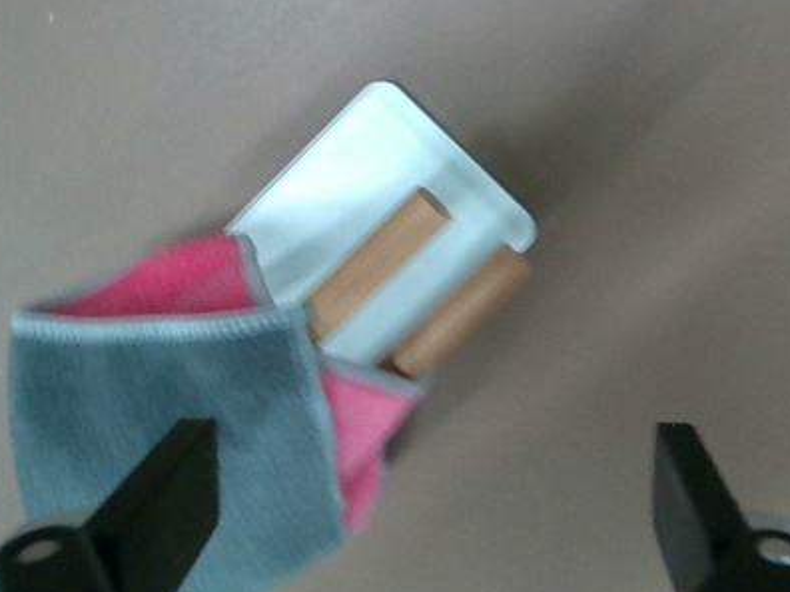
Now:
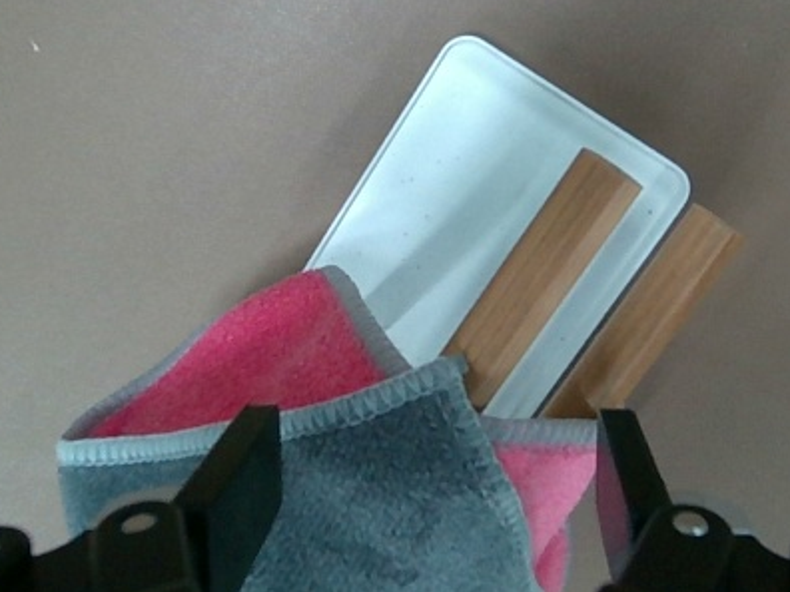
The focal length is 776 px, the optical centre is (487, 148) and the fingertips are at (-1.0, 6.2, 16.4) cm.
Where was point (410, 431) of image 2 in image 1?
[265, 349]
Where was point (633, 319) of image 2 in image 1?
[440, 310]
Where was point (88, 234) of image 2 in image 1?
[58, 169]
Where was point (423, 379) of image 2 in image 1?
[283, 318]
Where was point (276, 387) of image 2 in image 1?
[180, 306]
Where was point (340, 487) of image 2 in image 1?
[209, 376]
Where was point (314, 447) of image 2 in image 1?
[199, 348]
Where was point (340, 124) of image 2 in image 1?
[276, 127]
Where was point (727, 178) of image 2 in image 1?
[563, 229]
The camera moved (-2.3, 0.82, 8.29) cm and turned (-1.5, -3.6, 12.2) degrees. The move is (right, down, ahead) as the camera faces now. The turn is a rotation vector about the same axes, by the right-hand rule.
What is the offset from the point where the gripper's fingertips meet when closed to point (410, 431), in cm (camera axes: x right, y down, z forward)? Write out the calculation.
Match in image 1: (265, 349)
Lens distortion: small
Corrected for the turn = (265, 349) rotated by (1.5, 3.6, -12.2) degrees = (362, 361)
Parallax in y = 361 − 431 = -70 px
Pixels from centre = 361 − 148 = 213 px
Depth = (focal length × move down − pixels from centre × move ahead) ÷ parallax = (776 × 0.82 − 213 × 8.29) ÷ (-70) = (636.32 − 1765.77) ÷ (-70) = -1129.45 ÷ (-70) = 16.1 cm
Right of the camera = (x − centre x) × depth ÷ focal length = (410 − 487) × 16.1 ÷ 776 = -1.6 cm
Down from the camera = (y − centre y) × depth ÷ focal length = (431 − 148) × 16.1 ÷ 776 = 5.9 cm
Offset = (right, down, depth) − fingertips = (-1.6, 5.9, 16.1) − (-1.0, 6.2, 16.4) = (-0.6, -0.3, -0.3) cm
If I closed now, would that point be between the fingertips? yes
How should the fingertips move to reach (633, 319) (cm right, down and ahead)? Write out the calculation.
Match in image 1: (440, 310)
Lens distortion: small
Corrected for the turn = (440, 310) rotated by (1.5, 3.6, -12.2) degrees = (521, 290)
Parallax in x = 521 − 633 = -112 px
Pixels from centre = 521 − 487 = 34 px
Depth = (focal length × move right − pixels from centre × move ahead) ÷ parallax = (776 × (-2.3) − 34 × 8.29) ÷ (-112) = (-1784.8 − 281.86) ÷ (-112) = -2066.66 ÷ (-112) = 18.5 cm
Right of the camera = (x − centre x) × depth ÷ focal length = (633 − 487) × 18.5 ÷ 776 = 3.5 cm
Down from the camera = (y − centre y) × depth ÷ focal length = (319 − 148) × 18.5 ÷ 776 = 4.1 cm
Offset = (right, down, depth) − fingertips = (3.5, 4.1, 18.5) − (-1.0, 6.2, 16.4) = (4.5, -2.1, 2.1) cm
If I closed now, would that point be between the fingertips? no
